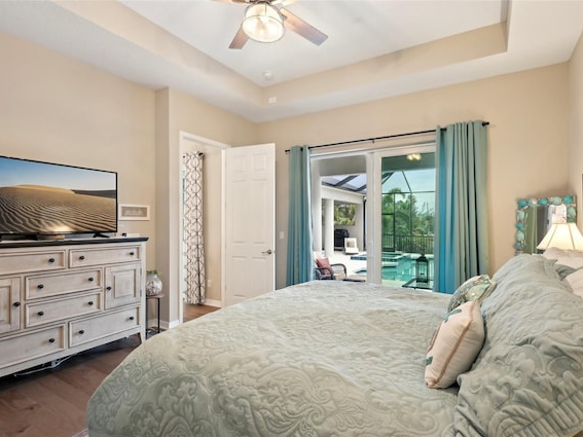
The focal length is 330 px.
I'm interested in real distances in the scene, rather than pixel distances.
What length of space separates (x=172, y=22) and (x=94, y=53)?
79cm

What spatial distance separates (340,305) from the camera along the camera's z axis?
6.64 ft

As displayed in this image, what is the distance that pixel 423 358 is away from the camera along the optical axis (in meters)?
1.27

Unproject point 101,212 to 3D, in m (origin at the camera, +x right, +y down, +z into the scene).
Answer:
(-1.82, -0.06, 3.16)

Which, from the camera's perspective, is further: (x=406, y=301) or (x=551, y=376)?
(x=406, y=301)

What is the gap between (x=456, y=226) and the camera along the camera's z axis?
3.53 meters

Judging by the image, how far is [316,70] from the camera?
12.9ft

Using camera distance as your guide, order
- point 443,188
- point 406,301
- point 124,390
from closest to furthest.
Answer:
1. point 124,390
2. point 406,301
3. point 443,188

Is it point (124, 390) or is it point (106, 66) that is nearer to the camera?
point (124, 390)

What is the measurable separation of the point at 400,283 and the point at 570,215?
1893 mm

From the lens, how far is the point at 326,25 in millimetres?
3077

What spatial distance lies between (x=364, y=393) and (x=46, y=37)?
357 cm

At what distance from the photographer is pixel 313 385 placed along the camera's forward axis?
106cm

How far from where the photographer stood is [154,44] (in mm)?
3051

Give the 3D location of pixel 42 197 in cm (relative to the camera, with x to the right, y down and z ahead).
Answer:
(-206, -17, 274)

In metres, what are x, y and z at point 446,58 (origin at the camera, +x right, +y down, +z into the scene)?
(1.54, -1.59, 3.25)

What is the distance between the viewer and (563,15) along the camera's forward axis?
2.46 metres

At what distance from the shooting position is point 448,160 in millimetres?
3611

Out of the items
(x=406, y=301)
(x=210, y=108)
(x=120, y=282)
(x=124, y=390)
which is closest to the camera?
(x=124, y=390)

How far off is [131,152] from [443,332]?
363 cm

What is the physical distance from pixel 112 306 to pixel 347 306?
7.28ft

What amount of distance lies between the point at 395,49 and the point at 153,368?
11.9ft

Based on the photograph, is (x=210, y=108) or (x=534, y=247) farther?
(x=210, y=108)
